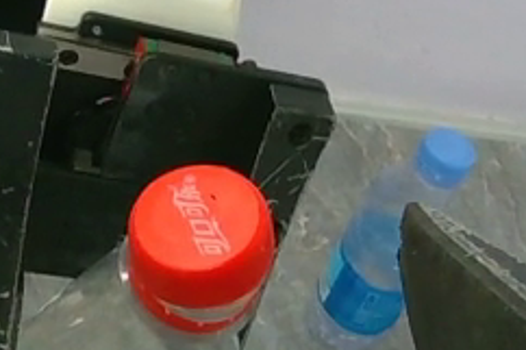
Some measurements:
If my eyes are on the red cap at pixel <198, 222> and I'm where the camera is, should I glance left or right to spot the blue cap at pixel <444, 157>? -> right
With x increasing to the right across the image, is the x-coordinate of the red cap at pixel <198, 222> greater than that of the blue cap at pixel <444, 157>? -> no
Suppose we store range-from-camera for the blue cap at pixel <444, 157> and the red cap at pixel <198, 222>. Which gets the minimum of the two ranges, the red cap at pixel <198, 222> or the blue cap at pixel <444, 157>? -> the red cap
